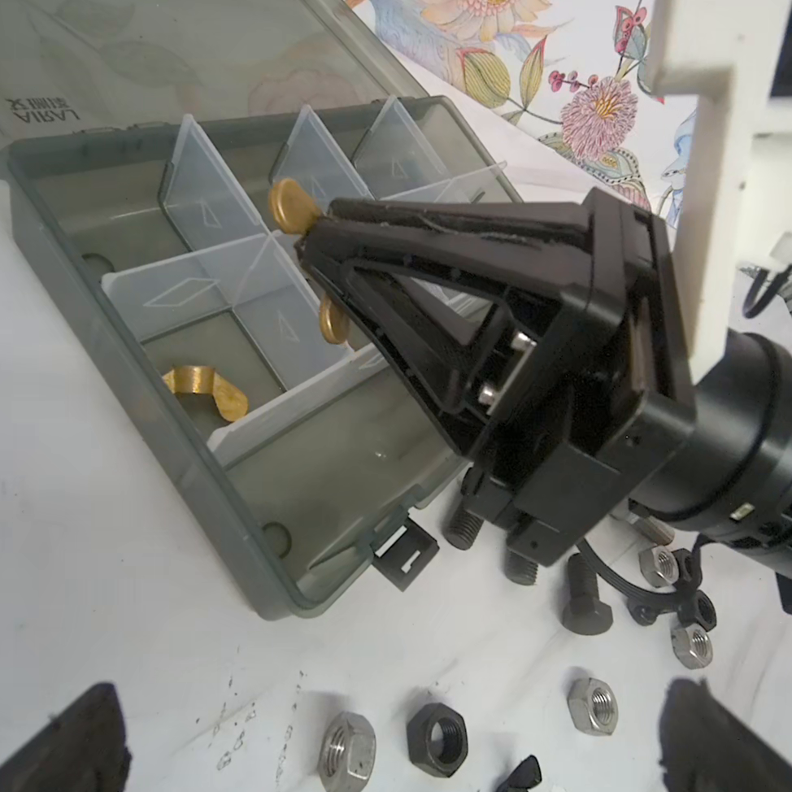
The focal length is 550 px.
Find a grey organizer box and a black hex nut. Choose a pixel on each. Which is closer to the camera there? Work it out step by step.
Grey organizer box: at (102, 96), depth: about 28.7 cm
Black hex nut: at (438, 756), depth: about 24.1 cm
Depths: 24.1 < 28.7
Answer: black hex nut
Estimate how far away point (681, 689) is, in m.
0.090
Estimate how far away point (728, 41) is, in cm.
10.1
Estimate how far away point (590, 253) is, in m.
0.146
